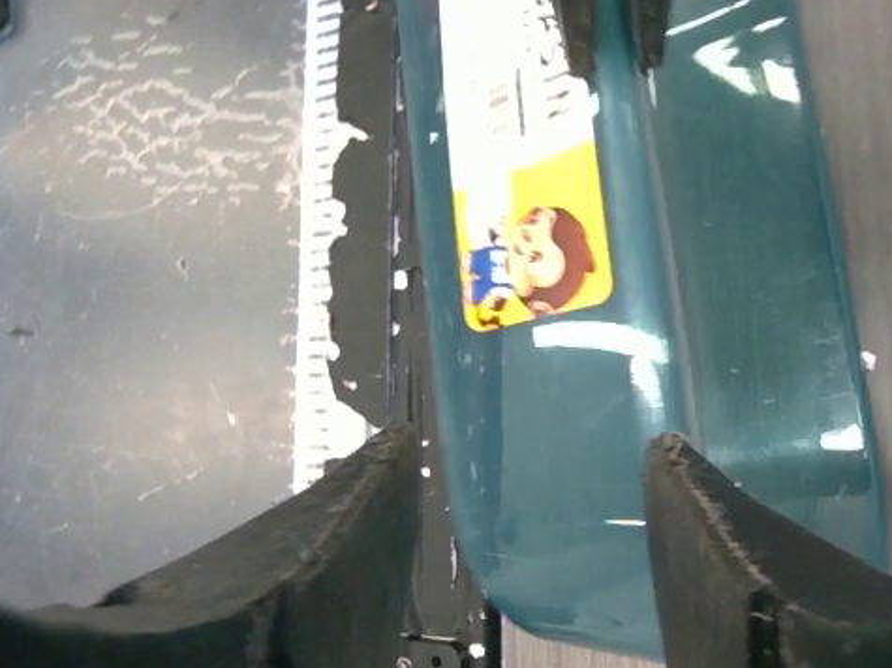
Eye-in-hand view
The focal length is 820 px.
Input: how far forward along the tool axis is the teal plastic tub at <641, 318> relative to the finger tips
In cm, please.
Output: 5
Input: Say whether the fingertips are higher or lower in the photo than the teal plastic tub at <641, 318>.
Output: lower
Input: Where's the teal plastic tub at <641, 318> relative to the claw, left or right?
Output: right
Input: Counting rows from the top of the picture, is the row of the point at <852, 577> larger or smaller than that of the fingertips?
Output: larger
